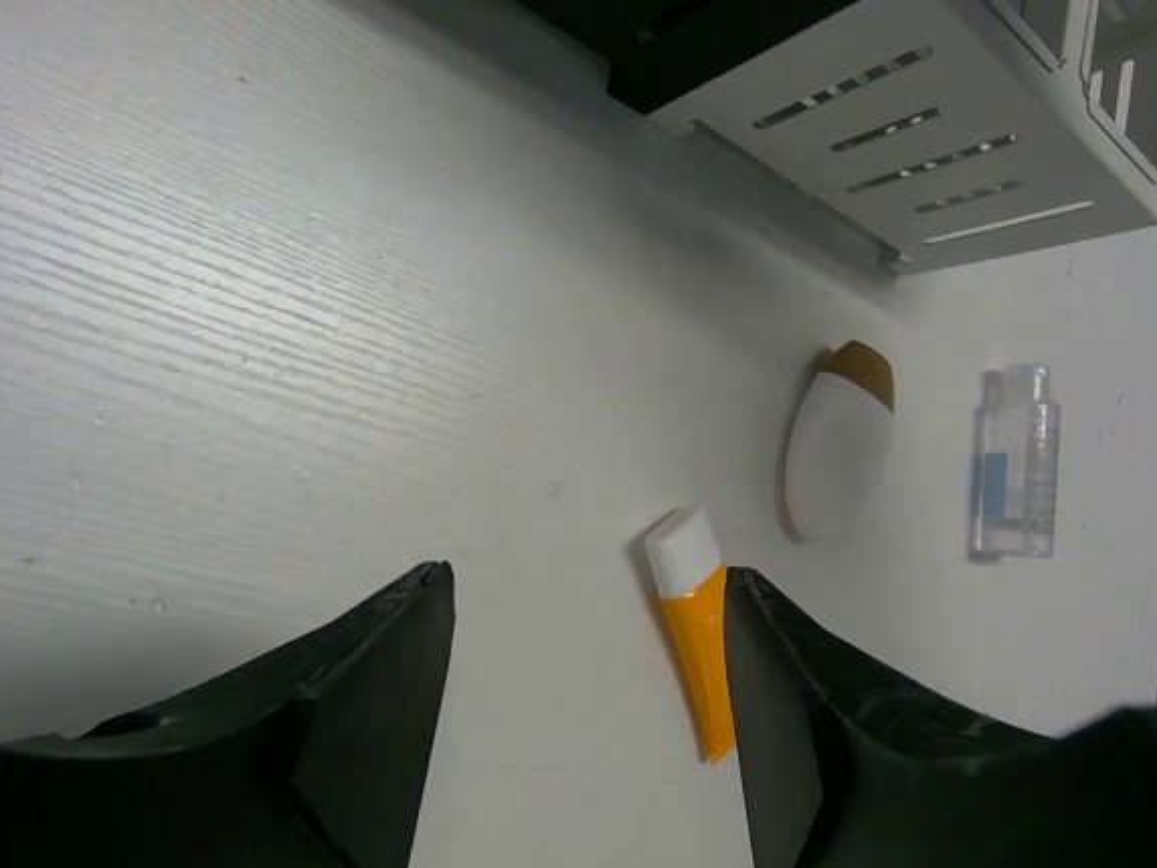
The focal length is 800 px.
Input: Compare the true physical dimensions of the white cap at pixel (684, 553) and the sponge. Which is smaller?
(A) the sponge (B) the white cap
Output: (B) the white cap
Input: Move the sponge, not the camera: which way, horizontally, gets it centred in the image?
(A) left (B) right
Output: (A) left
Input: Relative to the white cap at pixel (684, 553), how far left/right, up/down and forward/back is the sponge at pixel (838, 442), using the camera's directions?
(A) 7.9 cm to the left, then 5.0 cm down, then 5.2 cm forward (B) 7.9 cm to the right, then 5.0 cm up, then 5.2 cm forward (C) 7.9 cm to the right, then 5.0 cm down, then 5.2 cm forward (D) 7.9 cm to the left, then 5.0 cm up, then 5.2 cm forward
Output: (B) 7.9 cm to the right, then 5.0 cm up, then 5.2 cm forward
